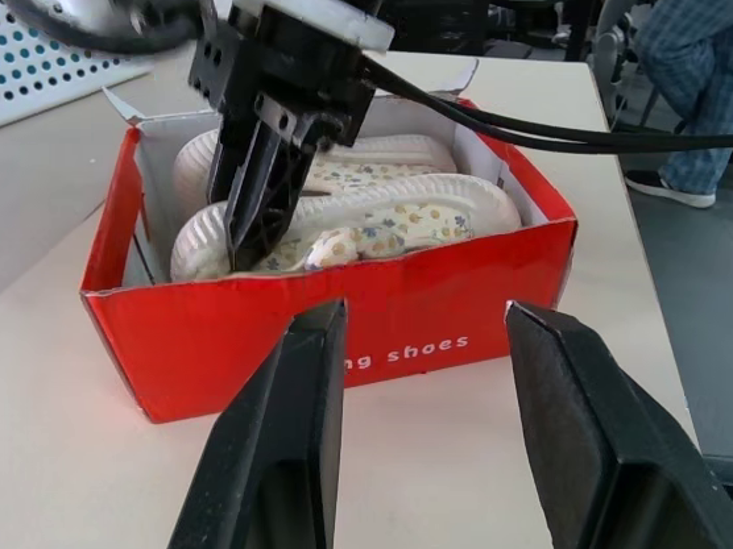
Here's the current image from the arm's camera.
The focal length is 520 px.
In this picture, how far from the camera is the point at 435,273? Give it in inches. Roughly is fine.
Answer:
Roughly 8 in from the viewpoint.
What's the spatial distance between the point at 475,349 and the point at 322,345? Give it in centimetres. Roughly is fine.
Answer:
Roughly 17 cm in a straight line.
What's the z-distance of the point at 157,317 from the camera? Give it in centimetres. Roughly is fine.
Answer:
Looks like 18 cm.
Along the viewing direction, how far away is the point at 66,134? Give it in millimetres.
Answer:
442 mm, roughly.
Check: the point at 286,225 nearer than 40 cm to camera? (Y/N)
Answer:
Y
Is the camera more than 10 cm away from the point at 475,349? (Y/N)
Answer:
Y
